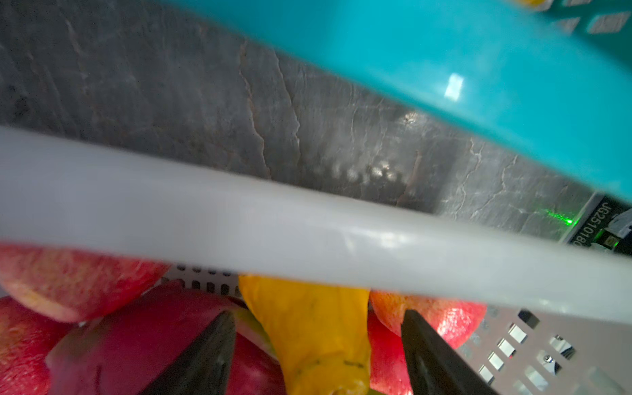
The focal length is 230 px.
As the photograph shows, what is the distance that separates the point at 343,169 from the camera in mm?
140

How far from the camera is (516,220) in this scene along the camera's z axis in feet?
0.549

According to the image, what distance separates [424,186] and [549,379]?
10.2cm

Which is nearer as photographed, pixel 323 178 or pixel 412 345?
pixel 412 345

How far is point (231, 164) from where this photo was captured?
13.3cm

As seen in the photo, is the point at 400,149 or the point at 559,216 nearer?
the point at 400,149

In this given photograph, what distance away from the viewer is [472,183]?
0.152 m

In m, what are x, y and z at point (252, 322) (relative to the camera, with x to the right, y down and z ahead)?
(-0.029, 0.055, 0.109)

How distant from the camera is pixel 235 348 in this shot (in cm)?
10.2

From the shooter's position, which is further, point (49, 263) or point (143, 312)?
point (143, 312)

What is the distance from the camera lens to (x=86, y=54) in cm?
10.8

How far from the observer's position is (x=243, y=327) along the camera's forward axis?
0.107 m

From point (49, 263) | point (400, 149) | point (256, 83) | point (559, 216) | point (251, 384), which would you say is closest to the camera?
point (49, 263)

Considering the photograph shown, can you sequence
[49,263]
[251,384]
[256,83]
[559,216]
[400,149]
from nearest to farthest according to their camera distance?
[49,263] < [251,384] < [256,83] < [400,149] < [559,216]

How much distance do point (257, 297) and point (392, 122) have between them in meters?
0.111

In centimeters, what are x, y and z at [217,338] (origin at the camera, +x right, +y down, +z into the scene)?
(-3.4, 4.5, 8.0)

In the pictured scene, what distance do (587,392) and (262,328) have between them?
13.8 cm

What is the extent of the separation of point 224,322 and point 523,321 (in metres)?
0.146

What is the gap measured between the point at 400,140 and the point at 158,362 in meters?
0.152

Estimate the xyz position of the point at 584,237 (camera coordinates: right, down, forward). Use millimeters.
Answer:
(211, 29, 177)

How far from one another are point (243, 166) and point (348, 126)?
6.4 centimetres

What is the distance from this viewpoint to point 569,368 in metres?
0.100

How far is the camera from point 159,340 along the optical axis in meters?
0.097
